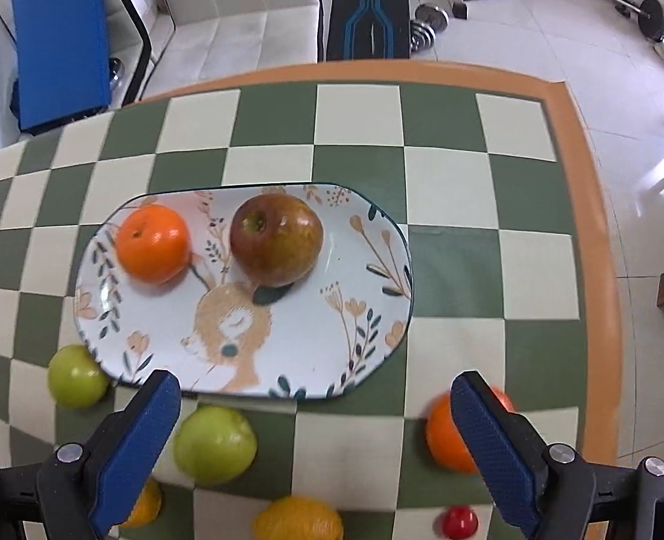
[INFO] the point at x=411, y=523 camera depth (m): 0.23
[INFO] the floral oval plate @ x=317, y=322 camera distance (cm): 27
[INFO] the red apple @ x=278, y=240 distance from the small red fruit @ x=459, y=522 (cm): 24
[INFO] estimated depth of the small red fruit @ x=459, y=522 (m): 0.21
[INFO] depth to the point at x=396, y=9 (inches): 43
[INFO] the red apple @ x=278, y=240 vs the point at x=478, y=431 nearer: point at x=478, y=431
